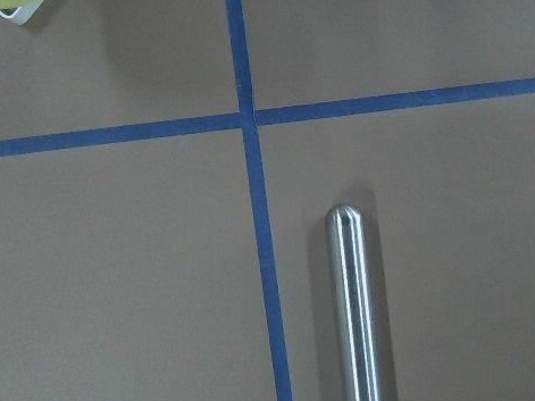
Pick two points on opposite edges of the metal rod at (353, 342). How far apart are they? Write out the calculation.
Physical size ≈ 2.2 cm
Opposite edges: (340, 344), (374, 341)
Apparent size = √((374 - 340)² + (344 - 341)²) = 34 px
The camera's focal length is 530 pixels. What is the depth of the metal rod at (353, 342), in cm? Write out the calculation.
Distance = focal length × physical size / apparent size = 530 × 2.2 / 34 = 34.3 cm
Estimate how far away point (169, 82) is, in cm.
32.5
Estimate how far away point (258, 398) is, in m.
0.34
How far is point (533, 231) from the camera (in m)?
0.35
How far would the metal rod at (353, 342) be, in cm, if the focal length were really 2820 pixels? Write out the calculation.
Distance = focal length × physical size / apparent size = 2820 × 2.2 / 34 = 182.5 cm
